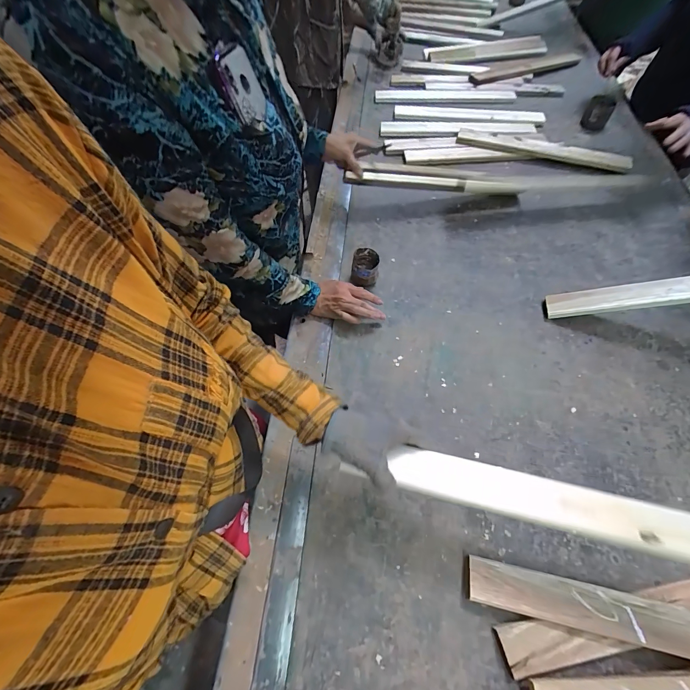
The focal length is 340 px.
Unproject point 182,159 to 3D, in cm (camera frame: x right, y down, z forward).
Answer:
(-17.4, -19.8, 36.1)

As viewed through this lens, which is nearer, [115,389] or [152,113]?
[115,389]

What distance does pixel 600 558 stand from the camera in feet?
1.548

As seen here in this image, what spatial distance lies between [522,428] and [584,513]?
197mm

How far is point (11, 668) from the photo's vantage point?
13.5 centimetres

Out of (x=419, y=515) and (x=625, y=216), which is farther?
(x=625, y=216)

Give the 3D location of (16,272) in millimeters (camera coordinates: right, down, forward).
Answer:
(-141, -31, 146)

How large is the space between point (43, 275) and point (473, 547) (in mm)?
553

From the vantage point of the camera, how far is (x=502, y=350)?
634 mm

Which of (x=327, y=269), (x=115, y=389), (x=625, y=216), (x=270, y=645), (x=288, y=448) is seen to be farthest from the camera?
(x=625, y=216)

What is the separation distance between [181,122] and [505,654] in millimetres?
710

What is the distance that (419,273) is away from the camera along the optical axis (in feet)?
2.417

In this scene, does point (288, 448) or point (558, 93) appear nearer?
point (288, 448)

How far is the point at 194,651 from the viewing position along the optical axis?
996mm

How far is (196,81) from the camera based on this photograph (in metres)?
0.351

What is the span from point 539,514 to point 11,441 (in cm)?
44.3

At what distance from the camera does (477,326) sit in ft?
2.171

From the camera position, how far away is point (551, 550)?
47.6cm

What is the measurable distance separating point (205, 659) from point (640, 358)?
135.4 centimetres

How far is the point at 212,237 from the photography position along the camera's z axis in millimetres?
444

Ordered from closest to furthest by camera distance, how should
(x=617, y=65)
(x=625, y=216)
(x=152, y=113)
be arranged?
1. (x=152, y=113)
2. (x=625, y=216)
3. (x=617, y=65)

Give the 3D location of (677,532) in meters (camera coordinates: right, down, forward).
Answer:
(0.346, 0.195, 0.353)

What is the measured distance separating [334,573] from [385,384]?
11.42 inches
